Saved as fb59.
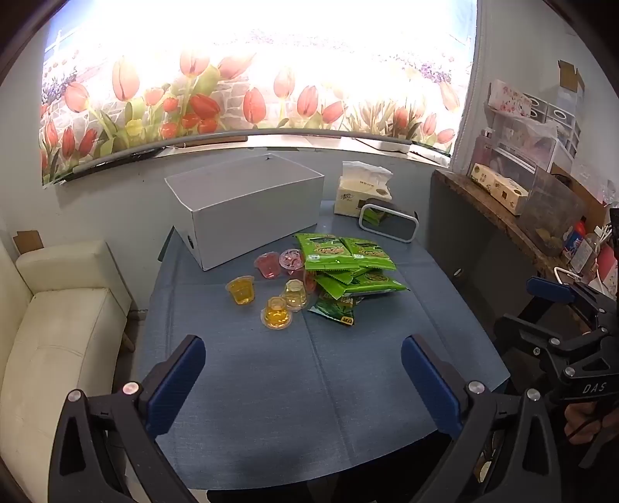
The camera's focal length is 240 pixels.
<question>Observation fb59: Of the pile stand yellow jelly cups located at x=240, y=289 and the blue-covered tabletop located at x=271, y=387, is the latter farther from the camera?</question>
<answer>No.</answer>
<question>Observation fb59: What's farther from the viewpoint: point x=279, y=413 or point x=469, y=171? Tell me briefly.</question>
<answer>That's point x=469, y=171.</answer>
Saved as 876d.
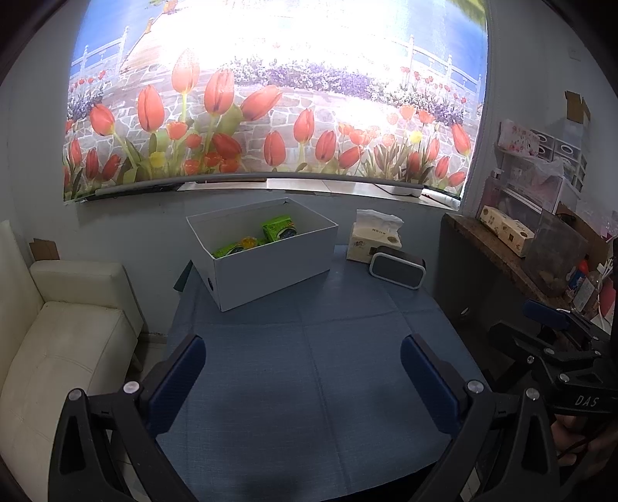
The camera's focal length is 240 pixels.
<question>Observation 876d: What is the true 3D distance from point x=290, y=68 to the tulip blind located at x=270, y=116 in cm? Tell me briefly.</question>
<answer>Roughly 15.0 cm.</answer>
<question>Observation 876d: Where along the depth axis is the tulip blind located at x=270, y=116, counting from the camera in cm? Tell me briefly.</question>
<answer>Somewhere near 53.2 cm.</answer>
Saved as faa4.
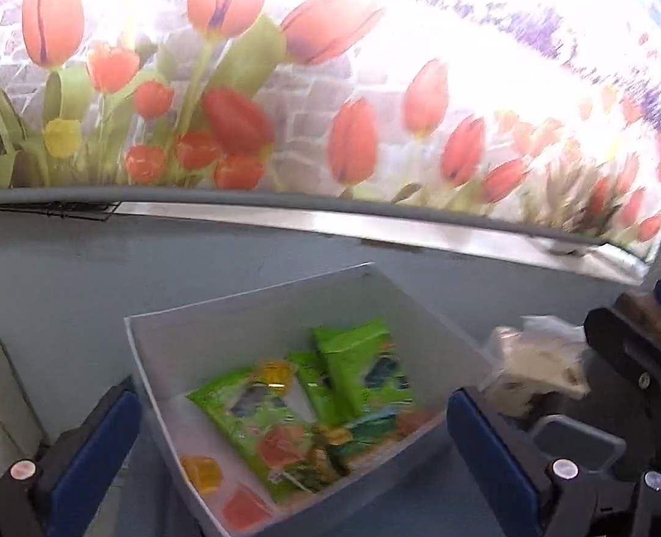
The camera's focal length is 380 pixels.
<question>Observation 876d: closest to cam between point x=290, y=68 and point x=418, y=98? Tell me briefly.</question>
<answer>Point x=290, y=68 is the nearer one.</answer>
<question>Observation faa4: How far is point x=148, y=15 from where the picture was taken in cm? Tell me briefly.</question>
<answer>Maybe 28.1 cm.</answer>
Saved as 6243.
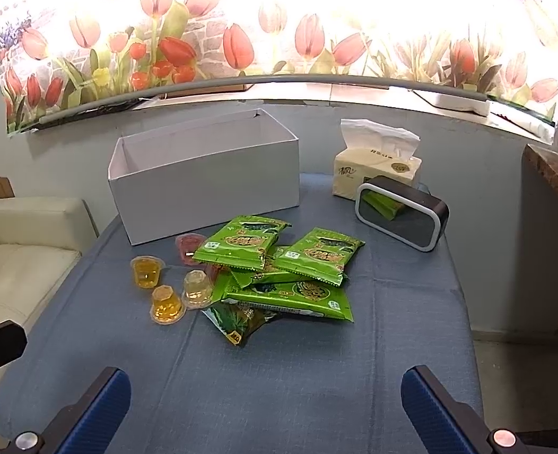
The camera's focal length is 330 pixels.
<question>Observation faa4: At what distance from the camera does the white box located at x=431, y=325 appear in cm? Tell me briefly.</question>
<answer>Looks like 39.2 cm.</answer>
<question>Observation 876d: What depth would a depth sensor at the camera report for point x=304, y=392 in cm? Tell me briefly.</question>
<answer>Around 31.8 cm.</answer>
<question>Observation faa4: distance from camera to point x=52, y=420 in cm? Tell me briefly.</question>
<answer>The camera is 61.5 cm from point x=52, y=420.</answer>
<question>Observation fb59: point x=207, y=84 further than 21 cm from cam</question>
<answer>Yes.</answer>
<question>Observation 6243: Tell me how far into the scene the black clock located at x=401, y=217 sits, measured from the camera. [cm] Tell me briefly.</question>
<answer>Somewhere near 45.3 cm.</answer>
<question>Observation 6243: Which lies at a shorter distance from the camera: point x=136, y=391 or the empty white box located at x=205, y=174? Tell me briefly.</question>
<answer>It's point x=136, y=391.</answer>
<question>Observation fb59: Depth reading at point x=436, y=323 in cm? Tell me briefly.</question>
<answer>Estimated at 36.0 cm.</answer>
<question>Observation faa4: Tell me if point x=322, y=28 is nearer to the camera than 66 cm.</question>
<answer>Yes.</answer>
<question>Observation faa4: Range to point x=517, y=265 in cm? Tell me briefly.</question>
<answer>54.9 cm.</answer>
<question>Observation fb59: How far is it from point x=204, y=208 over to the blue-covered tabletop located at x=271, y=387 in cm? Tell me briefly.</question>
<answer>Straight line: 27.1 cm.</answer>
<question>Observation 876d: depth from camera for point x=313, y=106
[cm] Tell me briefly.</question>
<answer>Around 53.7 cm.</answer>
